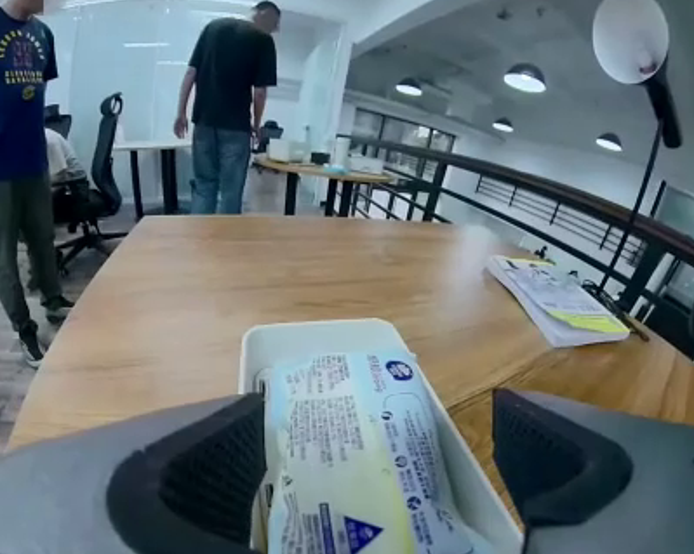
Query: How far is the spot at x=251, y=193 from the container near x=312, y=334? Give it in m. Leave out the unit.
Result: 3.89
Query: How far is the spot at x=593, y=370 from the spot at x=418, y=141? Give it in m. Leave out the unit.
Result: 7.62
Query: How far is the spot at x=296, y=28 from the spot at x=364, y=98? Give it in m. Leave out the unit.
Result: 2.74
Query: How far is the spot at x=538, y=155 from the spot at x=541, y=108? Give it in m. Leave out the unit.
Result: 1.18
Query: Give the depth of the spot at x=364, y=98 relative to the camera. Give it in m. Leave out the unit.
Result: 5.10
